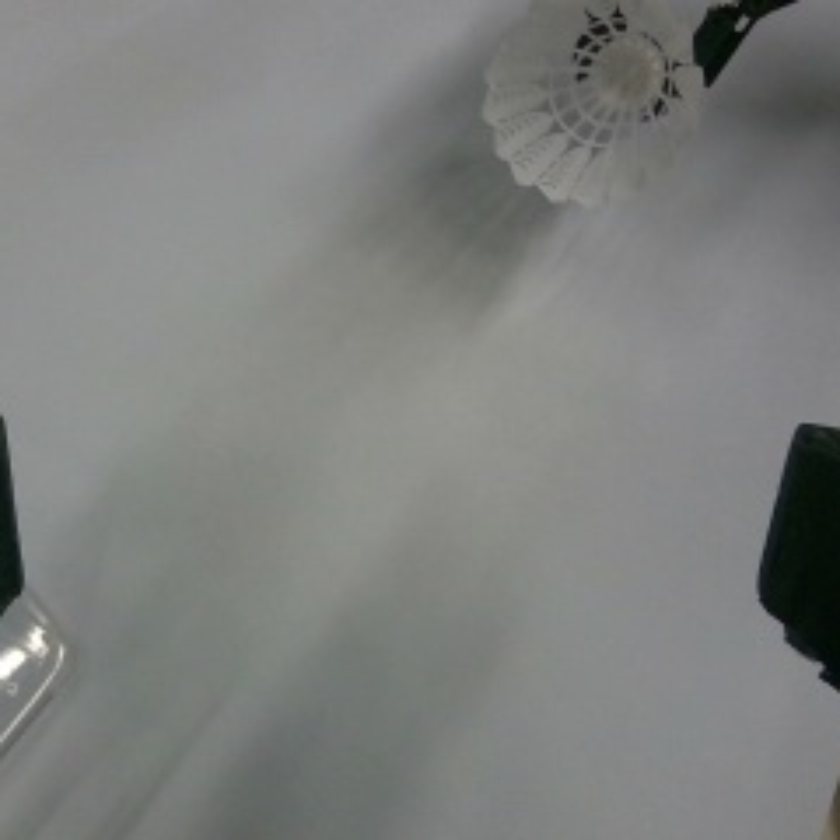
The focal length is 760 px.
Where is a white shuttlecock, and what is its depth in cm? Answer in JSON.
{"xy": [593, 78], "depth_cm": 26.3}
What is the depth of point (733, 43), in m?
0.26
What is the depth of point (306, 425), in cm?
26.3
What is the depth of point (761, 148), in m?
0.36
